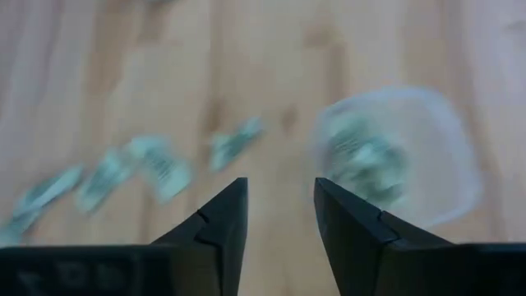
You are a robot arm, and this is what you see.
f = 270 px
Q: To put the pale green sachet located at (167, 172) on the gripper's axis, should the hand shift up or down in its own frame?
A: down
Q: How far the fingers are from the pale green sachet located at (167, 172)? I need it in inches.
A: 5.7 in
